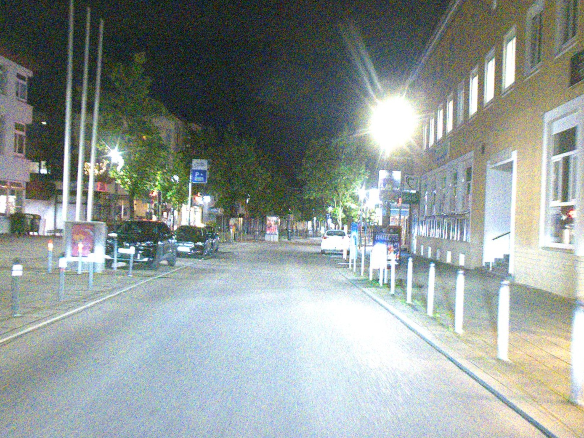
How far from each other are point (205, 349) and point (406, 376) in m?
2.63

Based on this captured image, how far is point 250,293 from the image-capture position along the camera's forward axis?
15737 mm

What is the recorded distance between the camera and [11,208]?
156ft

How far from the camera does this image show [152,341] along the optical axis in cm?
876

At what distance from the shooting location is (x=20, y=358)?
24.6 feet

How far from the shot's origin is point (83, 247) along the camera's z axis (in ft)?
60.4

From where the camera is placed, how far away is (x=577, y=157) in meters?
15.9

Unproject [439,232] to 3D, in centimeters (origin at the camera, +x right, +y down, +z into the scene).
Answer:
(751, 65, 3465)

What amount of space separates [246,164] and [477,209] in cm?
3450

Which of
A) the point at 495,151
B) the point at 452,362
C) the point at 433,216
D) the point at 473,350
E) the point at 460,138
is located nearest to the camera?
the point at 452,362

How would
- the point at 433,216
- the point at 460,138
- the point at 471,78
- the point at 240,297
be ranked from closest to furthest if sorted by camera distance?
the point at 240,297
the point at 471,78
the point at 460,138
the point at 433,216

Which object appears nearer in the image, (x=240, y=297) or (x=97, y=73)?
(x=240, y=297)

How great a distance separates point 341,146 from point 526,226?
38.0 m

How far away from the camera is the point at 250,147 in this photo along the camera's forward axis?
5895 centimetres

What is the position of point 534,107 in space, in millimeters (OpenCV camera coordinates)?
(6811, -2988, 18991)

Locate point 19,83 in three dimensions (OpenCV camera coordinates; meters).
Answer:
(-19.25, -9.11, 48.14)

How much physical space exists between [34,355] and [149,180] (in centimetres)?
2200

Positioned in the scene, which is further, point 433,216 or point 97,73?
point 433,216

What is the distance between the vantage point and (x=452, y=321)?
11.3m

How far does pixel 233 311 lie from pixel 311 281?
782 centimetres

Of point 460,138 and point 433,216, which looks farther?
point 433,216

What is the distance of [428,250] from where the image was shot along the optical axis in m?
37.7

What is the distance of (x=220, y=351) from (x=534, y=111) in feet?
45.8
